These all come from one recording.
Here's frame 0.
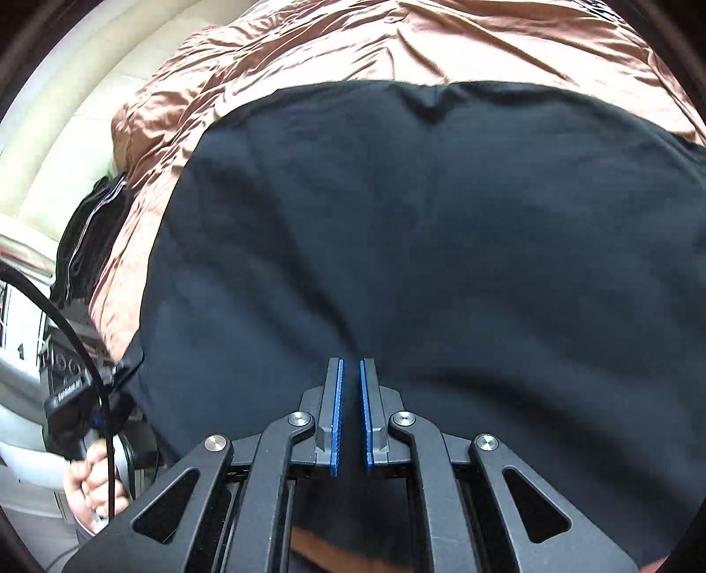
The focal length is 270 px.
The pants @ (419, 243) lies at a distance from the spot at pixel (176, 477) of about 14.3 centimeters.
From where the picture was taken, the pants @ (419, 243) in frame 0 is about 14.1 centimeters away.
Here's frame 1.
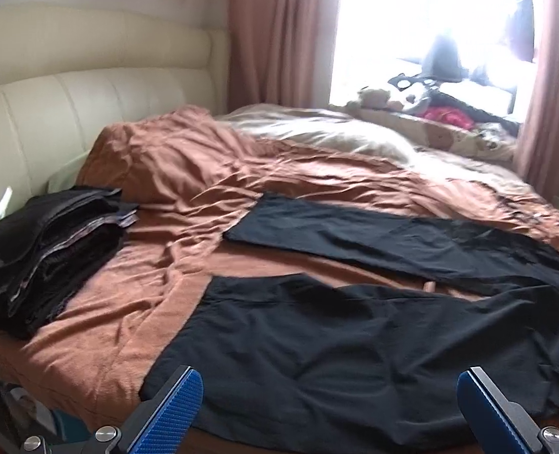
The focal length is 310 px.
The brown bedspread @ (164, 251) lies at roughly 49.6 centimeters from the camera.
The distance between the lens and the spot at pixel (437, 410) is 21.6 centimeters.
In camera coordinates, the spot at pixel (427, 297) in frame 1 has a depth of 37.3 centimeters.
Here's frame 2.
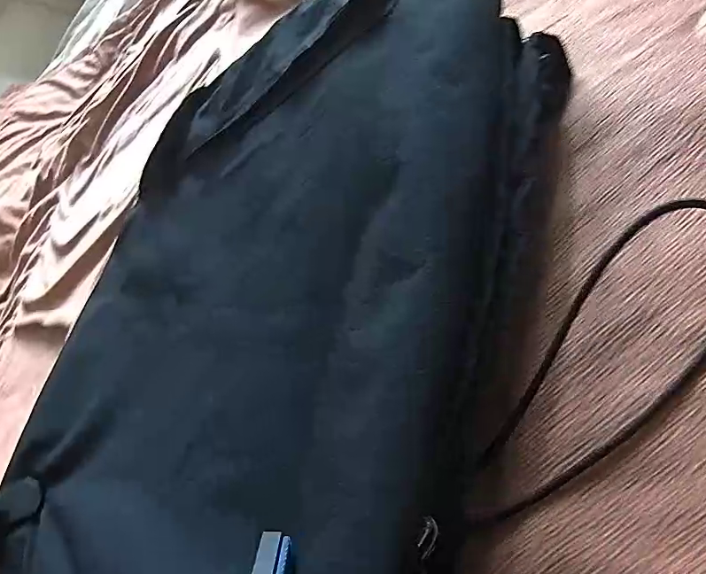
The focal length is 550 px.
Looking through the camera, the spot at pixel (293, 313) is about 15.2 centimeters away.
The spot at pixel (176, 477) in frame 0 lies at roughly 5.1 centimeters from the camera.
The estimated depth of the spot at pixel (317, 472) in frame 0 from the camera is 6.7 centimeters.
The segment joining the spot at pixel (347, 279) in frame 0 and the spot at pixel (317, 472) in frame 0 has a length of 10.0 centimeters.
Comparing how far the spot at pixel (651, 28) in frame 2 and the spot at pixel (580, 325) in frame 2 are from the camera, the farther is the spot at pixel (651, 28) in frame 2.
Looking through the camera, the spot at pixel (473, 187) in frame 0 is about 13.3 centimeters away.
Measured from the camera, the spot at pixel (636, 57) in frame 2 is 18.4 centimeters away.
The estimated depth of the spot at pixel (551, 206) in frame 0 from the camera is 11.4 centimeters.
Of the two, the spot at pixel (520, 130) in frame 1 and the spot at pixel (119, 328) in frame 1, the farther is the spot at pixel (520, 130) in frame 1.
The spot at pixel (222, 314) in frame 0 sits 16.1 centimeters from the camera.
